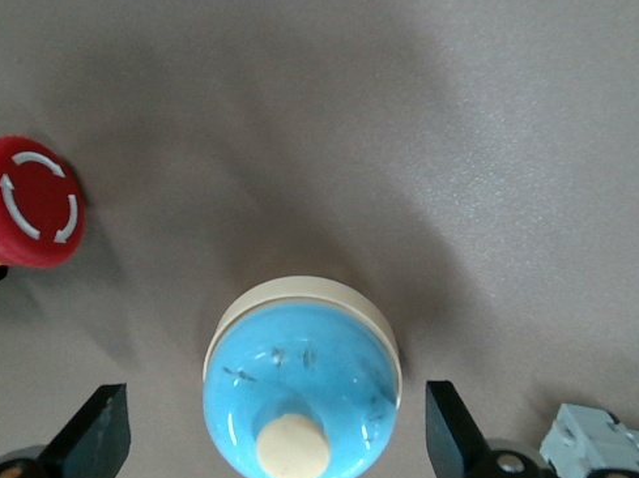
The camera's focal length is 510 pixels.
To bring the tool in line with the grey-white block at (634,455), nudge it right.
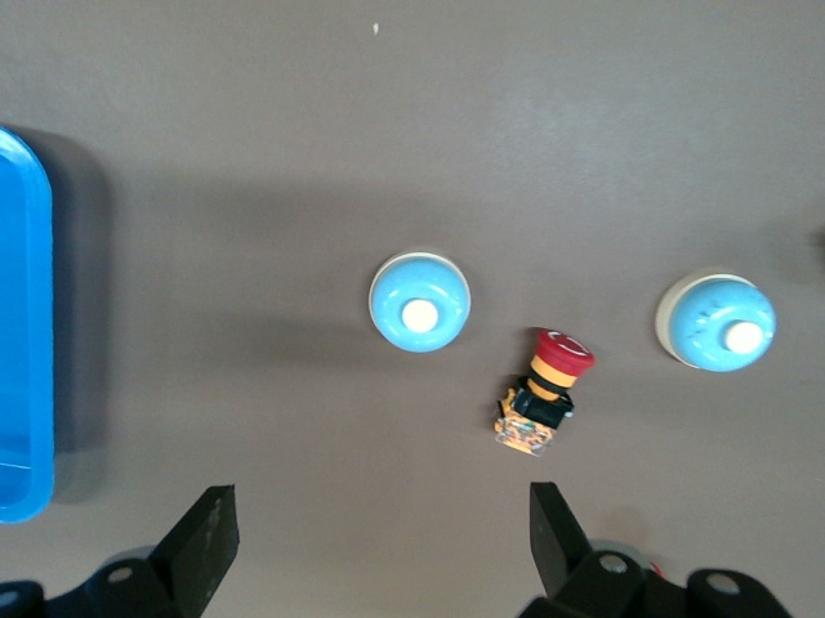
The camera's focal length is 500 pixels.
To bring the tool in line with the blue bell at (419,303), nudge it right.
